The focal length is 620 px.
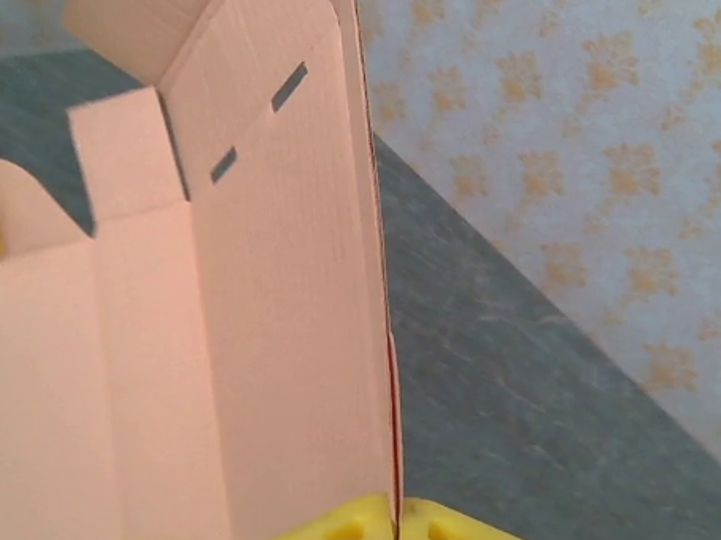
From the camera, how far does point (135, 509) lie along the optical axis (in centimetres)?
21.9

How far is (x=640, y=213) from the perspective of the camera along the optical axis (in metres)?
0.544

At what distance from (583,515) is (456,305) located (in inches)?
8.61

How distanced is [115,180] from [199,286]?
0.052m

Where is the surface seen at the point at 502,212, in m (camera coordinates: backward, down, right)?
(-0.662, -0.062, 0.153)

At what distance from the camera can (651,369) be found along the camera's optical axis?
0.579m

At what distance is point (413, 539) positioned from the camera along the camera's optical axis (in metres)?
0.075

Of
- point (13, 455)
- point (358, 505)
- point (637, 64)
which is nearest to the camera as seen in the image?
point (358, 505)

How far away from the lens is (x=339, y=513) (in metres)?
0.084

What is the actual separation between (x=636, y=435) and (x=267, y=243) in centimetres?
48.1

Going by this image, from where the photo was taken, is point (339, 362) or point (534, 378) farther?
point (534, 378)

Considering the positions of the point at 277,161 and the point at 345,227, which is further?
the point at 277,161

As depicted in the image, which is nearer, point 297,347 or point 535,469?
point 297,347

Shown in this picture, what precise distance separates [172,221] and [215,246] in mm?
29

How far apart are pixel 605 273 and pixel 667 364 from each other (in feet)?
0.338

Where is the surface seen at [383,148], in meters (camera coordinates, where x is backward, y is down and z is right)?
(-0.743, -0.143, 0.028)

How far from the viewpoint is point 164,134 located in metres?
0.242

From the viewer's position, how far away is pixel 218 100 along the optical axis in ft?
0.696

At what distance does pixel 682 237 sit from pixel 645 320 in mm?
90

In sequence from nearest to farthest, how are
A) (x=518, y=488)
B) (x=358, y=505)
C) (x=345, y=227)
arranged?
(x=358, y=505)
(x=345, y=227)
(x=518, y=488)

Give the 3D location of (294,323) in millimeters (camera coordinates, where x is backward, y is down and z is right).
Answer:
(-173, 15, -18)

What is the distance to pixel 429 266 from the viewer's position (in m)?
0.625

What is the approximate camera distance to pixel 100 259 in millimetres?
239
